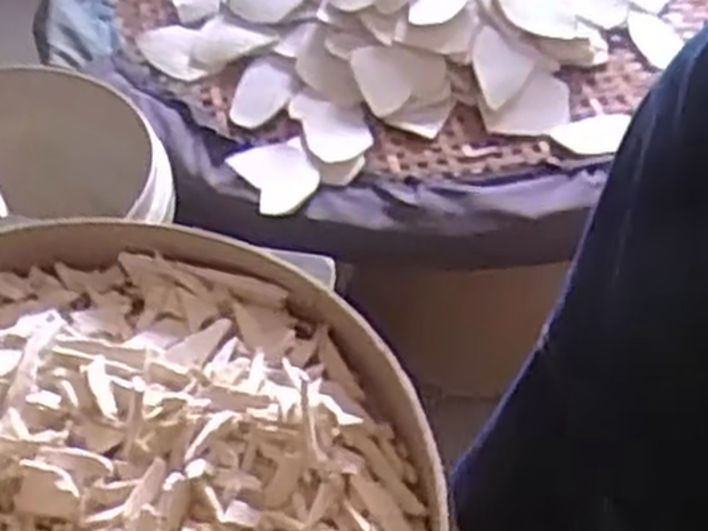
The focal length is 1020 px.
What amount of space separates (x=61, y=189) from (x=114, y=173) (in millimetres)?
59

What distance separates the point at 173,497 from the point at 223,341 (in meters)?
0.093

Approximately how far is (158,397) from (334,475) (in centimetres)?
7.9

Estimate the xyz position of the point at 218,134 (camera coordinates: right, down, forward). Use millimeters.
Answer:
(-129, -124, 962)

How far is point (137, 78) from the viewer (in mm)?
1011

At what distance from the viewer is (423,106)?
3.108 feet

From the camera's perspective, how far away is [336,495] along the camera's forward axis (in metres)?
0.414

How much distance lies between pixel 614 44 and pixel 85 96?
1.666ft

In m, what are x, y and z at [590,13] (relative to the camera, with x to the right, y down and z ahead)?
(0.228, -0.244, 1.003)

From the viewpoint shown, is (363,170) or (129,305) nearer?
(129,305)

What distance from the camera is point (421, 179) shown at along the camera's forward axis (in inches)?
35.74

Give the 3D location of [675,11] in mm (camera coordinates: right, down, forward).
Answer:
(324, -257, 1052)

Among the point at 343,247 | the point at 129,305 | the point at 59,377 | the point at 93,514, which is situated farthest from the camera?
the point at 343,247

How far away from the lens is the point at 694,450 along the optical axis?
0.460 meters

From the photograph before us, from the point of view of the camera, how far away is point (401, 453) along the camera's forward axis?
1.447ft

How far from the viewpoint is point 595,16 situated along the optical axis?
1.005m

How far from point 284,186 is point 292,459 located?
519 millimetres

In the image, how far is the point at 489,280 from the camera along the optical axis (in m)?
0.909

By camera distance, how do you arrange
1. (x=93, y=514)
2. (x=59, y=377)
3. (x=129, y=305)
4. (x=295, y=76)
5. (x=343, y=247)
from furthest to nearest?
(x=295, y=76), (x=343, y=247), (x=129, y=305), (x=59, y=377), (x=93, y=514)

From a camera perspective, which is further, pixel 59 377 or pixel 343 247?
pixel 343 247

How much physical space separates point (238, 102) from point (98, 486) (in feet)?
2.088

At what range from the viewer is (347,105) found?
3.154 feet

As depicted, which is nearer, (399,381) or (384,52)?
(399,381)
